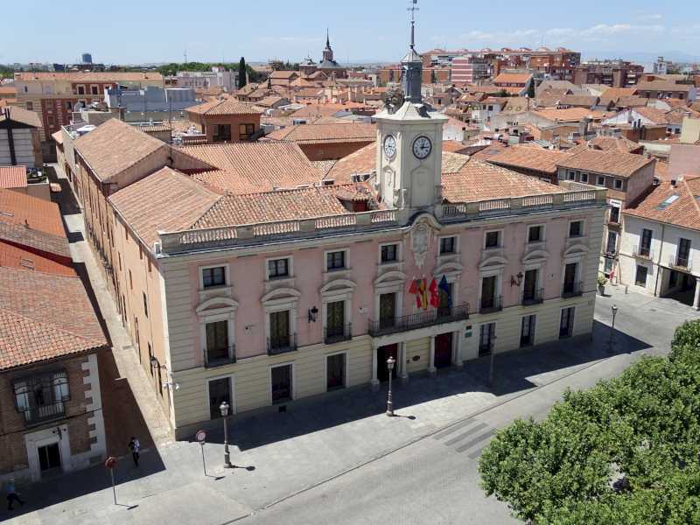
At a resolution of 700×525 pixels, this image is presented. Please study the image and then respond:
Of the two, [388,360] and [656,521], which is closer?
[656,521]

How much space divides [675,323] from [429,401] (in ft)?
79.3

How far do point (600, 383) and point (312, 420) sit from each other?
1566 cm

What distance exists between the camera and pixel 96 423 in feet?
103

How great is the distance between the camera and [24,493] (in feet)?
97.6

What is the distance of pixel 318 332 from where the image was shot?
3703cm

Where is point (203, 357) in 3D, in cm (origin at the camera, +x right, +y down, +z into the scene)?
(-773, 501, 3412)

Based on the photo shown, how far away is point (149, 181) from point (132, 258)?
629cm

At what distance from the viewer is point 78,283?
3819 centimetres

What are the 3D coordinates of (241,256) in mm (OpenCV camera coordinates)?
(-5654, -295, 33594)

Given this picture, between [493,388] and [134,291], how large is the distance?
23.4 m

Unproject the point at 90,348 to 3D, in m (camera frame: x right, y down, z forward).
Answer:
(-11.81, 3.92, 29.45)

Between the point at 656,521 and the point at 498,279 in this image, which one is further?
the point at 498,279

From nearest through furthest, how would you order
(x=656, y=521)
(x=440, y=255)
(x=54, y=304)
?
1. (x=656, y=521)
2. (x=54, y=304)
3. (x=440, y=255)

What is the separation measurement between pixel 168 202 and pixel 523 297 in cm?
2389

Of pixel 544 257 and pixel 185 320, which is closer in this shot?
pixel 185 320

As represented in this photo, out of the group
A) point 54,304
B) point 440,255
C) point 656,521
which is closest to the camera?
point 656,521

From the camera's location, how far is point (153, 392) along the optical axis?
39250 millimetres

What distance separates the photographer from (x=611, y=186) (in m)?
58.7

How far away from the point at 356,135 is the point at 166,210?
115 feet

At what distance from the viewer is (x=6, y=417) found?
1122 inches

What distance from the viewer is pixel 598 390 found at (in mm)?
28469

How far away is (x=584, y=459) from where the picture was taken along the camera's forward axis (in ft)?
79.3
